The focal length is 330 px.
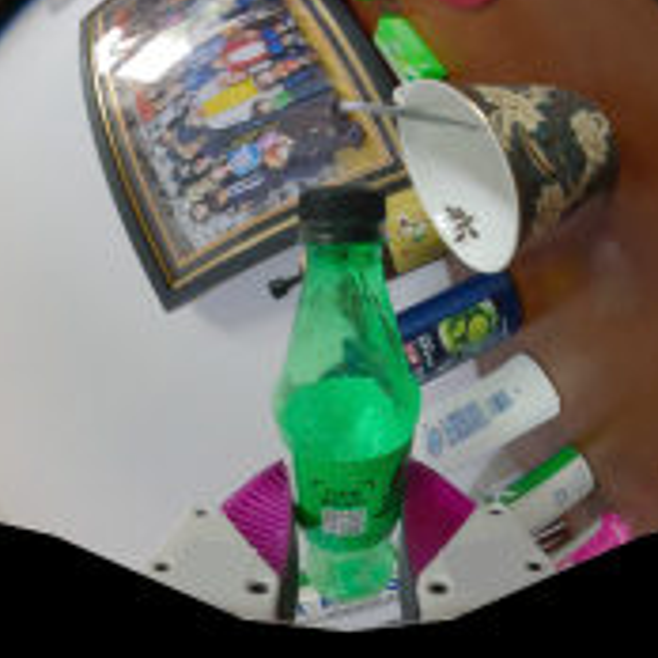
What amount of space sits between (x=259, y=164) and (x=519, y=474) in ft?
2.014

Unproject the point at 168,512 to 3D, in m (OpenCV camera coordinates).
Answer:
(-0.349, 0.387, 0.562)

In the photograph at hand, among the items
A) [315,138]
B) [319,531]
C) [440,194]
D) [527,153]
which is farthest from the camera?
[315,138]

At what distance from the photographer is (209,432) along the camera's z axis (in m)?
0.504

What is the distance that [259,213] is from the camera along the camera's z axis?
13.75 inches

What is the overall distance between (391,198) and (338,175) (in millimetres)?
94

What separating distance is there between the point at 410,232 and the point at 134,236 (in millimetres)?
316

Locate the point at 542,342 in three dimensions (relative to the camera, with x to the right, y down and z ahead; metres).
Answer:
(0.201, 0.012, 0.266)

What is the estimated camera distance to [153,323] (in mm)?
440

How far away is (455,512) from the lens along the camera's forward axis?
3.61 inches

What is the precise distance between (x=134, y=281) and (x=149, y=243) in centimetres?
9.9

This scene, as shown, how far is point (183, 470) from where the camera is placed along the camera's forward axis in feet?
1.727

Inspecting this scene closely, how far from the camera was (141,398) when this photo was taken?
47.6cm

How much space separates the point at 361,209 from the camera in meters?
0.085

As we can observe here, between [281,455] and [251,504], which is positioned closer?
[251,504]

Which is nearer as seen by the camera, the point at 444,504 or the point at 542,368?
the point at 444,504

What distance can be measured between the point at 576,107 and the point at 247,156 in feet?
1.057

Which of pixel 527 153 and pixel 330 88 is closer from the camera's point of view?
pixel 527 153

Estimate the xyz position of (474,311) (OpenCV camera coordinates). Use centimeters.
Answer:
(12.9, -1.6, 27.6)

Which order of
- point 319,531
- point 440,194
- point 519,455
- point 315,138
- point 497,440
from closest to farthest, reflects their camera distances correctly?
1. point 319,531
2. point 440,194
3. point 497,440
4. point 315,138
5. point 519,455

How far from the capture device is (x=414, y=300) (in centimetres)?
45.9

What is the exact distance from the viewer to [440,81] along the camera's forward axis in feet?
0.676

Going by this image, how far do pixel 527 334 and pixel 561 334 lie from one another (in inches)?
2.42
